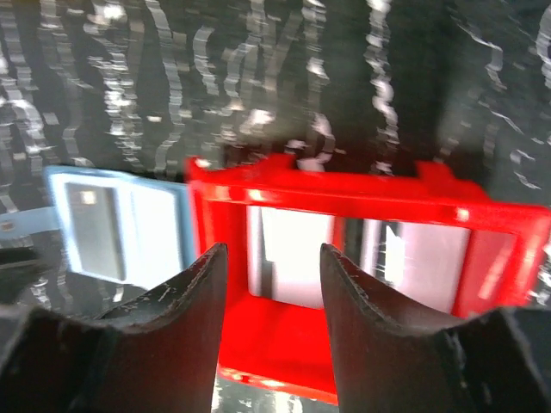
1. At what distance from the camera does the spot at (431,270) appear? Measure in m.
0.21 m
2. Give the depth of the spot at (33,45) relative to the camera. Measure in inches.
10 in
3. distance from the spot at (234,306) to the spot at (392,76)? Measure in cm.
18 cm
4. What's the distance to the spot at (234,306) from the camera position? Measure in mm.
238 mm
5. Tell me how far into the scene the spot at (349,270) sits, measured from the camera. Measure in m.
0.11 m
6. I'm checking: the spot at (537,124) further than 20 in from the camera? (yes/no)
No
